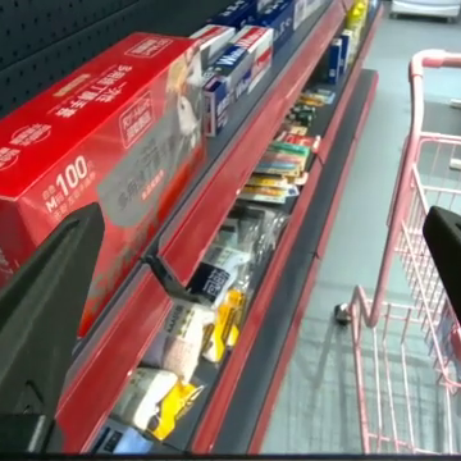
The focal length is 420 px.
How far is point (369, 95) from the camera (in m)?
2.087
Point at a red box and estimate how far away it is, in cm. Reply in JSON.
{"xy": [100, 142], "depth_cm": 25.3}
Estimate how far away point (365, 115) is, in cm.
199.1
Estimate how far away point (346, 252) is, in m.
1.540
